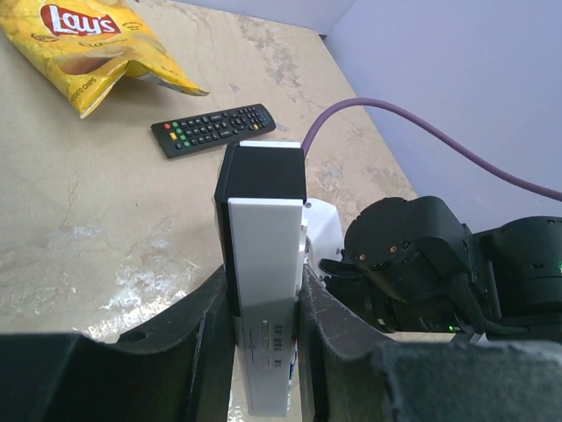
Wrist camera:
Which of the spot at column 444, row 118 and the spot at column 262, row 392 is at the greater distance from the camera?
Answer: the spot at column 444, row 118
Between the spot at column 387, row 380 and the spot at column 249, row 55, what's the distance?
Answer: 65.6 cm
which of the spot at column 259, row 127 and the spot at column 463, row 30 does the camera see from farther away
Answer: the spot at column 463, row 30
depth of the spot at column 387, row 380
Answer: 3.1 cm
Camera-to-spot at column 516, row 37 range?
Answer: 58.6 cm
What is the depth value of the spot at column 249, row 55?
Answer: 61.1 cm
